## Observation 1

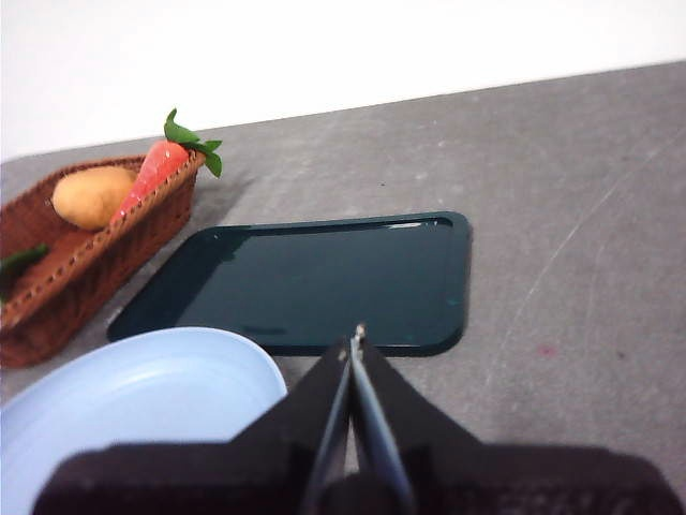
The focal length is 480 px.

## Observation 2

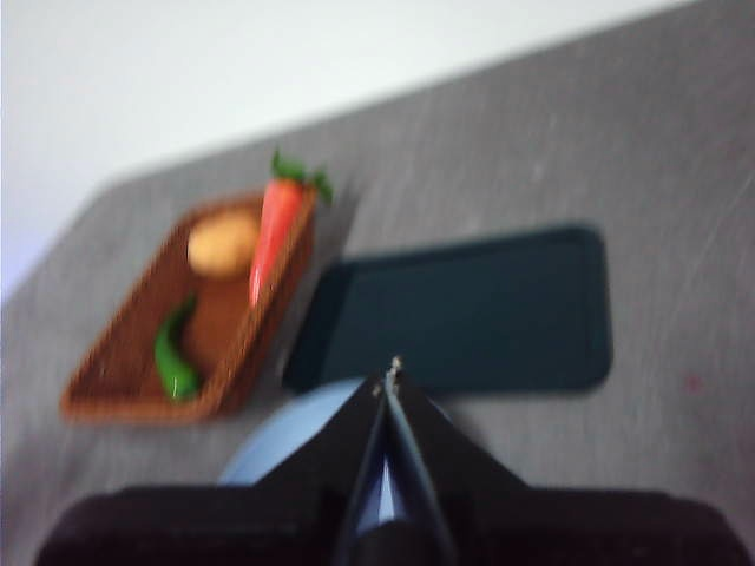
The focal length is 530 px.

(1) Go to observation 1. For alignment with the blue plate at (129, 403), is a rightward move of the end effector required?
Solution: no
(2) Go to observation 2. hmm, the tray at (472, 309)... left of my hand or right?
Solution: right
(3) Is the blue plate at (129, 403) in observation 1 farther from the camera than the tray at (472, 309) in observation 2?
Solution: no
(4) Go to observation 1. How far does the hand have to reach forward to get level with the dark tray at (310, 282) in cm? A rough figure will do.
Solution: 24 centimeters
